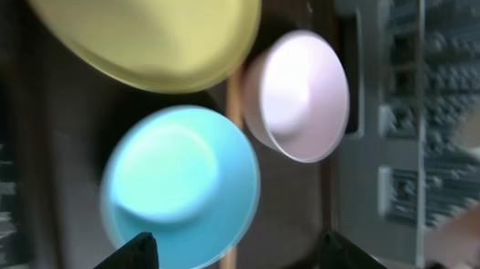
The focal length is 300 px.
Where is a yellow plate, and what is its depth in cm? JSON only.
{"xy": [161, 29], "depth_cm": 24.2}
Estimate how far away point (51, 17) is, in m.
0.191
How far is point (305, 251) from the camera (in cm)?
35.7
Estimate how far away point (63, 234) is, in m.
0.212
